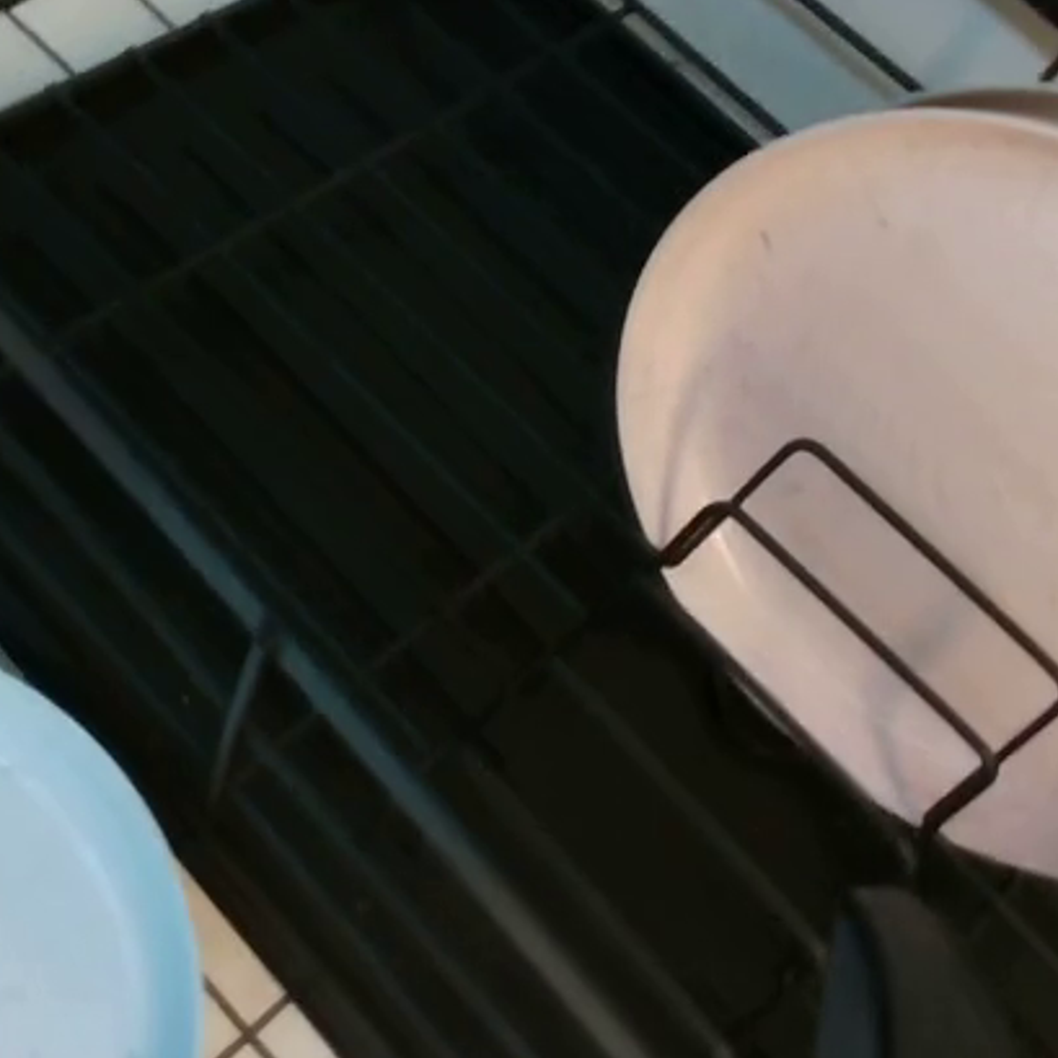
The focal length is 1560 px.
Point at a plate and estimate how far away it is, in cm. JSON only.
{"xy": [960, 448], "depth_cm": 40.0}
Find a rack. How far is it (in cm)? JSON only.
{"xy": [234, 316], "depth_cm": 50.3}
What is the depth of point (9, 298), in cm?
48.5
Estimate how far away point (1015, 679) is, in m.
0.411
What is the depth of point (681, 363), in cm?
42.8
